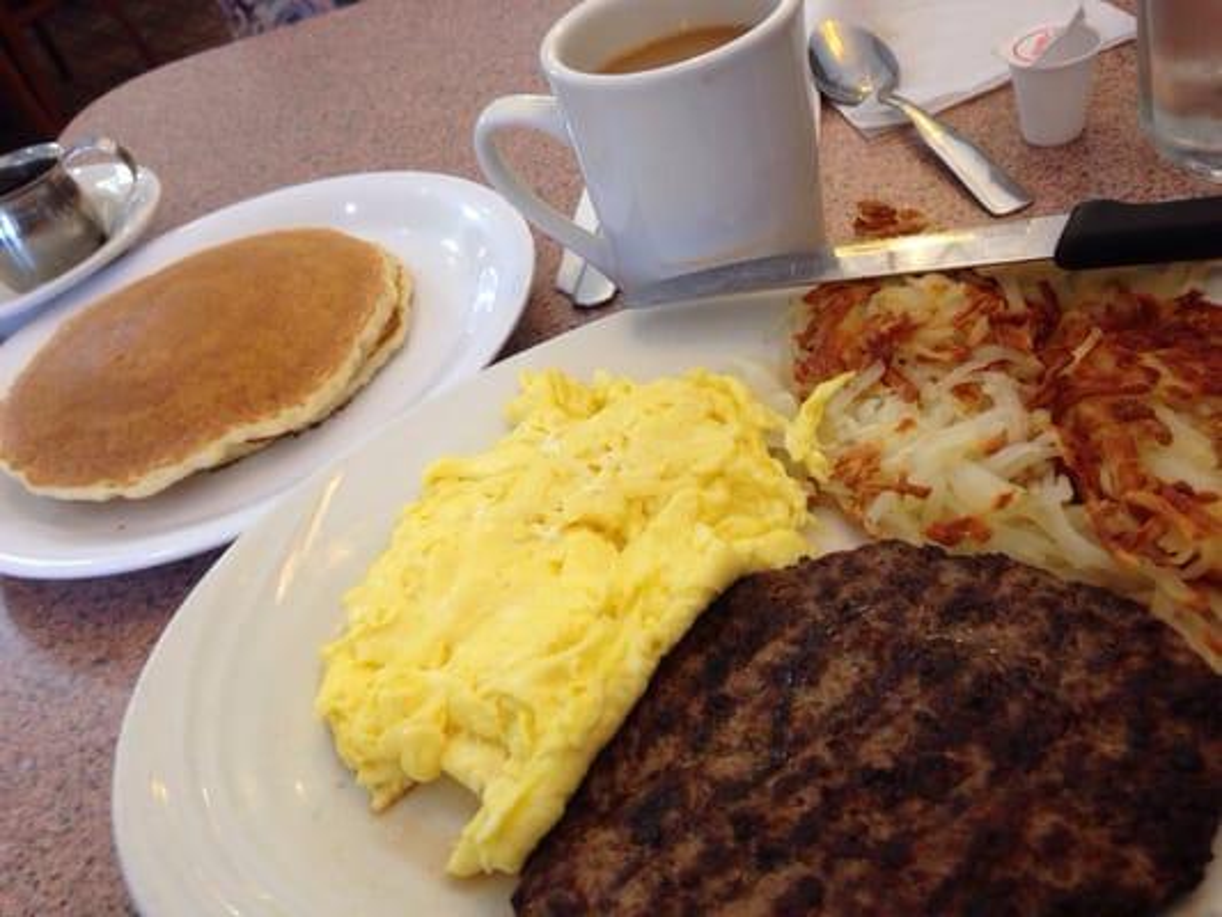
Query: How far from the beverage at 672,49 is the spoon at 879,79 in cm? Just the number.
Result: 14.8
Query: The mug handle at 519,189 — how wide is it in reality in cm? Just the number.
Result: 2.8
Query: Determine whether the fluffy egg at 551,592 is narrower than 3 cm.
Result: No.
Query: From this vantage point, how far off is the mug handle at 519,189 in cm? Just the number.
Result: 54.1
